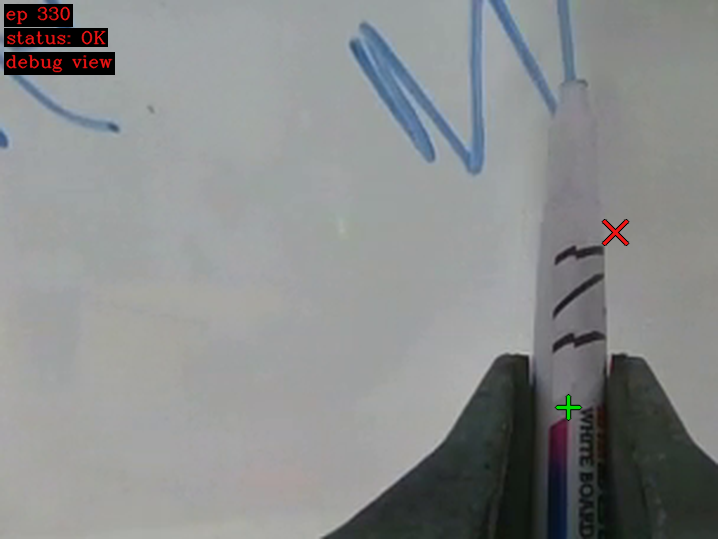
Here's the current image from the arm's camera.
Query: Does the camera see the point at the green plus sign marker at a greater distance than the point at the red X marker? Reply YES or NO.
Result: NO
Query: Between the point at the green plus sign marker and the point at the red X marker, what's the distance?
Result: 123 mm
